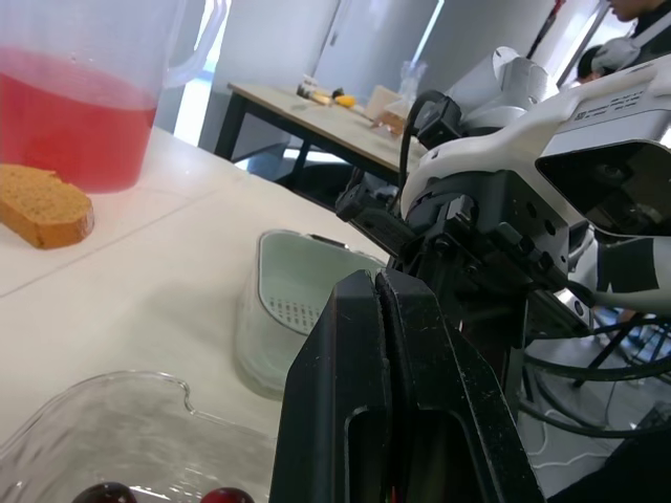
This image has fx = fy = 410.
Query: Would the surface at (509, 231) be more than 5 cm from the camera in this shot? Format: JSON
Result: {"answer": true}
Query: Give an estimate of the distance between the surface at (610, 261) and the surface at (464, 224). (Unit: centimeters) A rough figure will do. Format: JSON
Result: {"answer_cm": 23}
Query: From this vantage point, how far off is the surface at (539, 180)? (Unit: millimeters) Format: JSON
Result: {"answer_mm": 144}
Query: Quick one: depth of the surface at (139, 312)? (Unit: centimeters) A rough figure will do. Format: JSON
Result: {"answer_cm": 34}
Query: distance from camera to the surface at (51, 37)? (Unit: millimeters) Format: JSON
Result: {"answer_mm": 383}
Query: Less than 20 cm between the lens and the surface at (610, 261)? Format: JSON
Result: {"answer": false}
